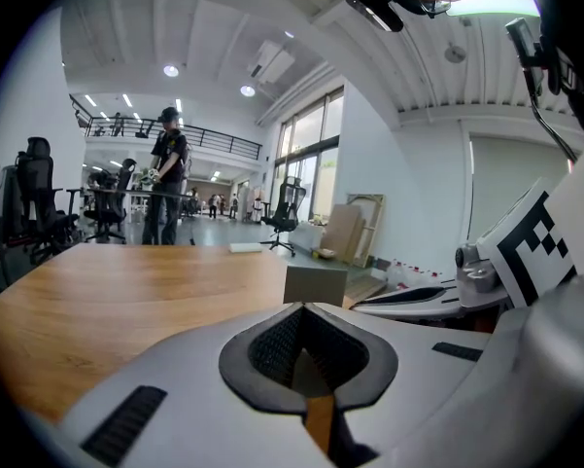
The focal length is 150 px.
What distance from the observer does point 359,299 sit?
4.417ft

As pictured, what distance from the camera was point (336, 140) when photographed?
117.91 inches

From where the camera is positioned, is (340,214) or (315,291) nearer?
(315,291)

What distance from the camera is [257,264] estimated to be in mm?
581

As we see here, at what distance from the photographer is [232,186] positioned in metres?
5.969

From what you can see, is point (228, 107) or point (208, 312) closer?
point (208, 312)

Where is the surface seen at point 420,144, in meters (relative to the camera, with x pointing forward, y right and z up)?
(1.508, 1.873, 1.317)

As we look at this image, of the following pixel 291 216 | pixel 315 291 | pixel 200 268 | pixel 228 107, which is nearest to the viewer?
pixel 315 291

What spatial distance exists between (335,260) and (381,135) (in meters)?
2.290

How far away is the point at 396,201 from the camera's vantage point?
186.9 centimetres

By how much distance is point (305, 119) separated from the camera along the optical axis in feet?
13.332

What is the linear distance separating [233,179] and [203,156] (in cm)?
160.6

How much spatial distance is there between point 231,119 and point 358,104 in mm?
4822

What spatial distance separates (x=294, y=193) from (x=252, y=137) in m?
4.914

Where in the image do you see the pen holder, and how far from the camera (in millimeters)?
(314, 284), 179 millimeters

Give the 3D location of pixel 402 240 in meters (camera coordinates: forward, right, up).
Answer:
(1.801, 1.590, -0.105)

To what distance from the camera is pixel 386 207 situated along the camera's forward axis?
2004mm

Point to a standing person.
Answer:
(166, 178)

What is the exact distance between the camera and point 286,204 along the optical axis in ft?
6.894
